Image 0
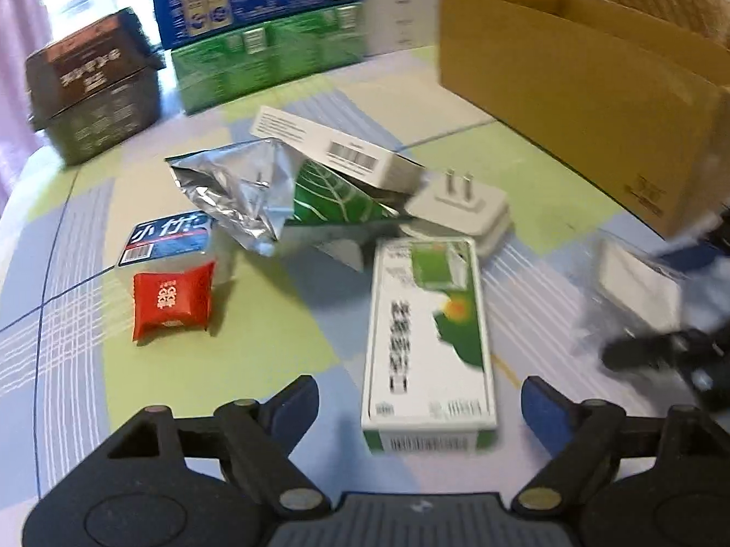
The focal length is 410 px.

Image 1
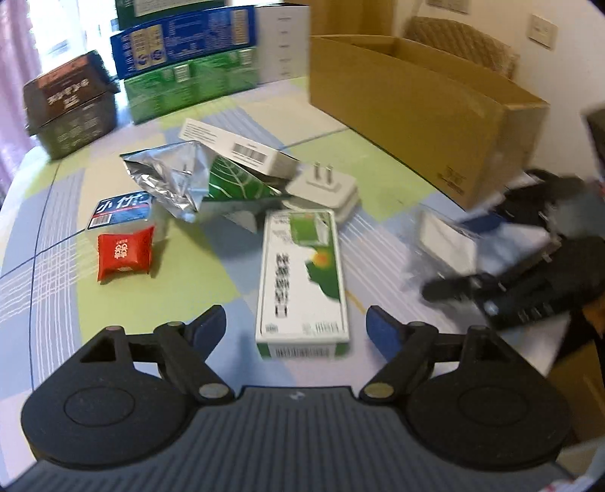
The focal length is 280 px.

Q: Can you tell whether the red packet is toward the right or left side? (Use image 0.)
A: left
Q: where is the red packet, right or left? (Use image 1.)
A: left
